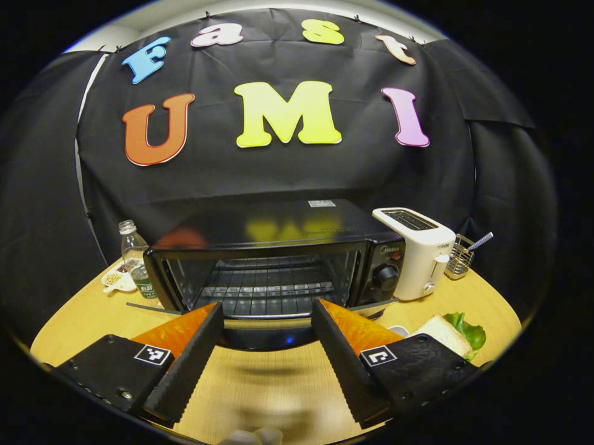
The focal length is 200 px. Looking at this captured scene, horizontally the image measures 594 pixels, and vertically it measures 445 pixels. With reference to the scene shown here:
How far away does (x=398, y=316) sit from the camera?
0.924ft

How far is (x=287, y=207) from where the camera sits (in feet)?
1.096

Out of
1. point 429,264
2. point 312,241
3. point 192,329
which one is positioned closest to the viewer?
point 192,329

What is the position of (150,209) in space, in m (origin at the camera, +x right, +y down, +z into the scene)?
(-0.503, -0.055, 0.547)

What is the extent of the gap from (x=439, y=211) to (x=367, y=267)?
709mm

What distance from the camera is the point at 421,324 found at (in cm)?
25.1

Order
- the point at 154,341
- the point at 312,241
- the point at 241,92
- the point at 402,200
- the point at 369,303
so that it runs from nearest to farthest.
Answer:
the point at 154,341
the point at 312,241
the point at 369,303
the point at 241,92
the point at 402,200

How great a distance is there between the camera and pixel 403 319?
0.887 feet

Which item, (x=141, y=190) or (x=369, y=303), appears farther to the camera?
(x=141, y=190)

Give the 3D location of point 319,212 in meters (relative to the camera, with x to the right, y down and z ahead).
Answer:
(0.035, -0.018, 0.304)

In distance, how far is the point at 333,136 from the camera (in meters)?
0.578

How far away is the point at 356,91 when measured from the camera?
1.793 ft

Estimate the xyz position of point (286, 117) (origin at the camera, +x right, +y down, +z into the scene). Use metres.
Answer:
(-0.024, -0.381, 0.550)

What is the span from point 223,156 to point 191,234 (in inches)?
16.67

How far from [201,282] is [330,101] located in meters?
0.704

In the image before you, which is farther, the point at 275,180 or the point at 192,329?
the point at 275,180

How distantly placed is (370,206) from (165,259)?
2.007 feet

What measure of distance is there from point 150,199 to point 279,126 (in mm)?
519

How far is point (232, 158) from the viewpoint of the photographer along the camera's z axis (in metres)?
0.560

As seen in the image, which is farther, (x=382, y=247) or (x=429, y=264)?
(x=429, y=264)

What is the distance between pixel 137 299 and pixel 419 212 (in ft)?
3.069

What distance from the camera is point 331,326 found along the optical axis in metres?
0.106

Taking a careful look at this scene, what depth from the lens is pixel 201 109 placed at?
492 millimetres
